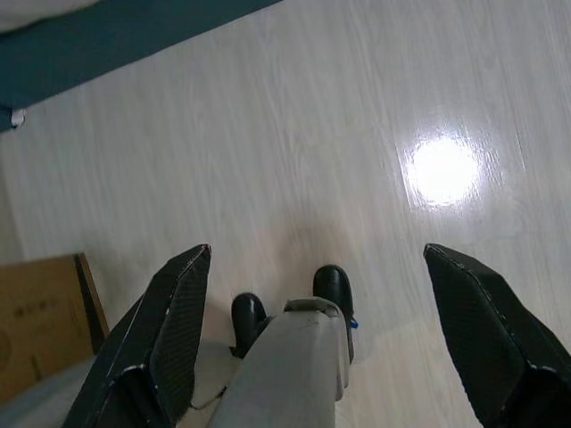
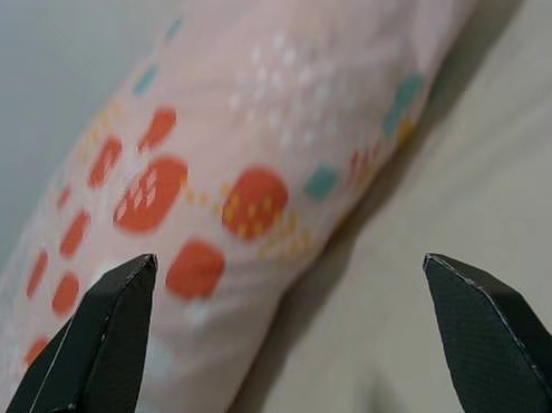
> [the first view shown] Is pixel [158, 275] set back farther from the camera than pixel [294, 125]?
no
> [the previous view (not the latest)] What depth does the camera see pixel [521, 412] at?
about 72 mm
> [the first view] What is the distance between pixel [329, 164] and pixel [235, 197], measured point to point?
about 188 mm
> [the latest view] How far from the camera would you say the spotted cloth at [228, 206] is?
about 222 mm
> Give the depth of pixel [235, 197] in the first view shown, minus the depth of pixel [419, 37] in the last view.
451 mm
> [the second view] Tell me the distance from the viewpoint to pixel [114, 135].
about 296 mm
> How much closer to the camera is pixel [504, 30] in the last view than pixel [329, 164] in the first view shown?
401 mm
